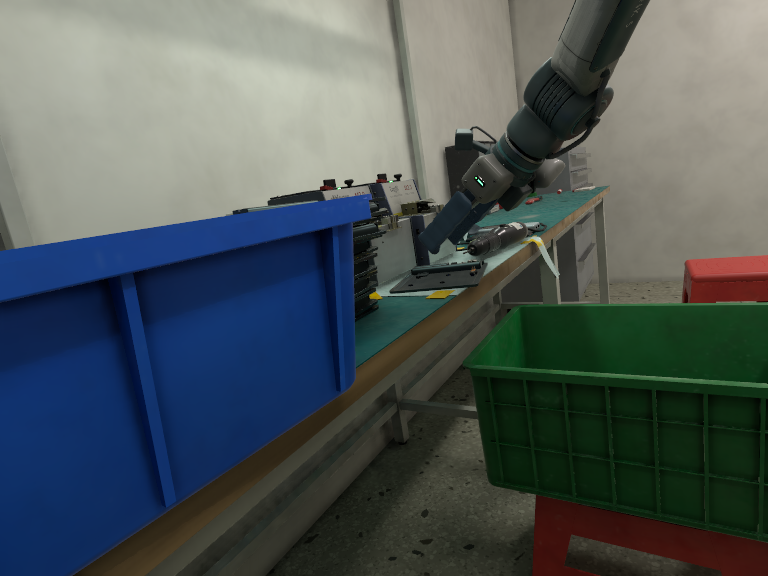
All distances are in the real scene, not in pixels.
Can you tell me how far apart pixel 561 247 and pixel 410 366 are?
2.235 metres

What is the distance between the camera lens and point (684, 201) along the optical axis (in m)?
2.943

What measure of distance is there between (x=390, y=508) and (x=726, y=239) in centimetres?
282.7

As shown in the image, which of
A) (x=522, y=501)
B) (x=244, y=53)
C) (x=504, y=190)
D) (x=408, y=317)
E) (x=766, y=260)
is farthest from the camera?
(x=766, y=260)

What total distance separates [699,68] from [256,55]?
2.821 meters

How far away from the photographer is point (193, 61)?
1009 millimetres

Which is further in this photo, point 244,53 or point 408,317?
point 244,53

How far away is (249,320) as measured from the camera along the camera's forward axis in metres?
0.245

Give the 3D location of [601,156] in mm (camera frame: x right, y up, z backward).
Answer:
(1492, 902, -3116)

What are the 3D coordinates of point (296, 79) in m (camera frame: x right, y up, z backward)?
(-0.249, 0.594, -1.294)

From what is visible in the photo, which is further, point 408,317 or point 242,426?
point 408,317

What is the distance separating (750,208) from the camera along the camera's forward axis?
278.3 centimetres

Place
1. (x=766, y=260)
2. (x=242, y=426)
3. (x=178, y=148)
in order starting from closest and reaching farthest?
1. (x=242, y=426)
2. (x=178, y=148)
3. (x=766, y=260)

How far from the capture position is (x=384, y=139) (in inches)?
66.80

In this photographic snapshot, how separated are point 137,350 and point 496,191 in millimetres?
483

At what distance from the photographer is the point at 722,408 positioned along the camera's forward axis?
0.655m

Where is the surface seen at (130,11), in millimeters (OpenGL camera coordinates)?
(-498, 543, -892)

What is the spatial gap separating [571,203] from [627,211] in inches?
74.22

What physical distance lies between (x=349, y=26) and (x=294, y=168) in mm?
611

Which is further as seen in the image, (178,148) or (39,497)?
(178,148)

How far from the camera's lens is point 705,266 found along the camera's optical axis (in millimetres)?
1630

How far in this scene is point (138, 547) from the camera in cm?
21.8

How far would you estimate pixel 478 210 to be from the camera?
2.184 ft
